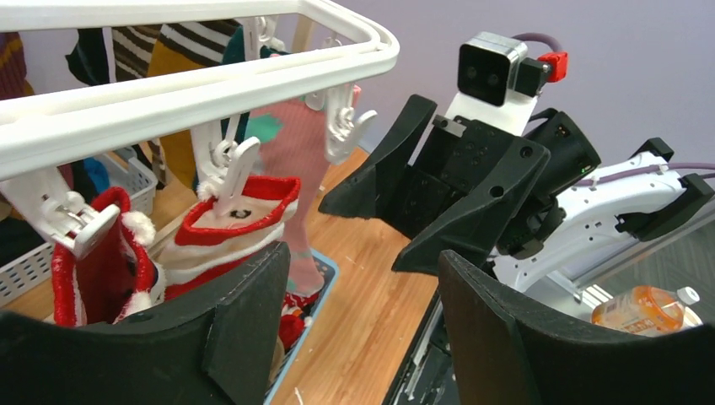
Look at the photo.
what is distance of pixel (648,22) to the camera
Options: 39 cm | 58 cm
Answer:
58 cm
what is distance of pixel (443,366) to the camera
Options: 64 cm | 42 cm
Answer:
64 cm
what is distance of pixel (433,272) to the camera
Options: 38 cm | 22 cm
Answer:
22 cm
what is distance of pixel (389,205) to the camera
Options: 41 cm | 58 cm | 29 cm
Answer:
29 cm
what is distance of pixel (552,325) to the camera
Options: 3 cm | 4 cm | 1 cm | 7 cm
Answer:
7 cm
what is distance of pixel (395,347) to the camera
Options: 37 cm | 63 cm
Answer:
63 cm
What's the length of the vector from pixel (389,205) to pixel (443,366)?
Options: 74 cm | 47 cm | 118 cm
Answer:
47 cm
